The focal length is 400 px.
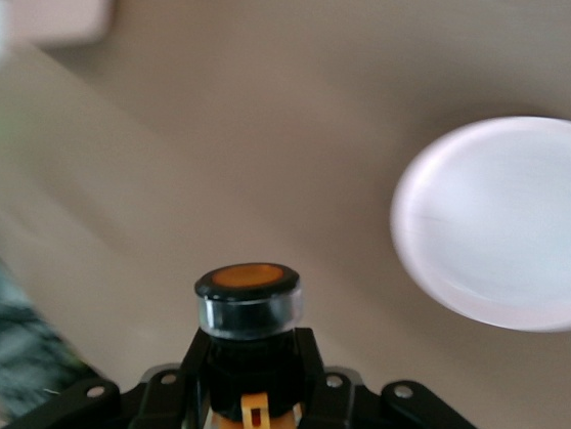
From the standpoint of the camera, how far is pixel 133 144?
0.520 meters

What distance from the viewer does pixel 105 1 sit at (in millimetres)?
439

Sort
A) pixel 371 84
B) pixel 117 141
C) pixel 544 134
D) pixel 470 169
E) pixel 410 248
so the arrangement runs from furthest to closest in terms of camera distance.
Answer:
pixel 117 141 > pixel 410 248 > pixel 371 84 > pixel 470 169 > pixel 544 134

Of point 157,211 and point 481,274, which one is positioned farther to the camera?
point 157,211

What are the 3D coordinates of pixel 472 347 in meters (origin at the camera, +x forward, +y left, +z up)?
(0.391, -0.184, -0.131)

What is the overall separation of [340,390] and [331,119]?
0.980ft

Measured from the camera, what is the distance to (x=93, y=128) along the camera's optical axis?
547mm

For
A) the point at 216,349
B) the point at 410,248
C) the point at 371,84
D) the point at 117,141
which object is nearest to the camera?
the point at 216,349

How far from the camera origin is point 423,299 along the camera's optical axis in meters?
0.398

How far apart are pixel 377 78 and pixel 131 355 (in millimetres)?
648

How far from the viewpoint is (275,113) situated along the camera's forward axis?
0.402m

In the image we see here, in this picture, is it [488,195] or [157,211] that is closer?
[488,195]

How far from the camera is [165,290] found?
602mm

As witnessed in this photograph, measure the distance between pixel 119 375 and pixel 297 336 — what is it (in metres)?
0.760

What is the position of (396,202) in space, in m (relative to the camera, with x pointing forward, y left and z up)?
(0.374, -0.105, 0.012)

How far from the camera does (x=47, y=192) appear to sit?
26.28 inches

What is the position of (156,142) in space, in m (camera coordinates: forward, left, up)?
(0.499, 0.164, 0.091)

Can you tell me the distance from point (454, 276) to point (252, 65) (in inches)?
11.15

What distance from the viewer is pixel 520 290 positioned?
341 millimetres

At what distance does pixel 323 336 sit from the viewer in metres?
0.481

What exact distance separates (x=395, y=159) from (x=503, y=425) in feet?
0.971

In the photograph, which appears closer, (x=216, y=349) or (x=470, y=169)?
(x=216, y=349)

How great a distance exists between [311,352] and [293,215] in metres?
0.305
